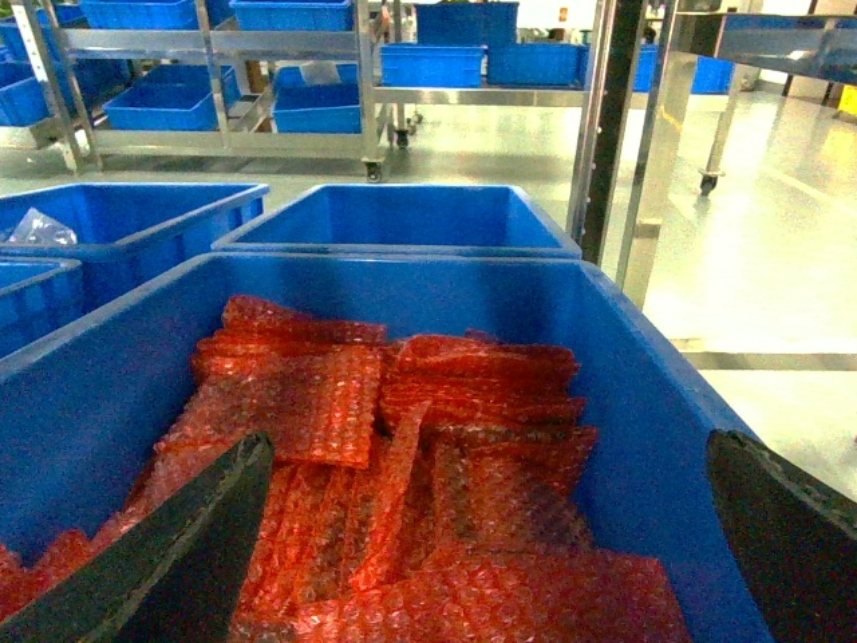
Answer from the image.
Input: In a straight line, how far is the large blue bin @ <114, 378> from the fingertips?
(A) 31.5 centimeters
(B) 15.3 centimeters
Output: A
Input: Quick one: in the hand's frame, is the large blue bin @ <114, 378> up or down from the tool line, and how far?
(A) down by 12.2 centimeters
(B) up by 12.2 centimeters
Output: A
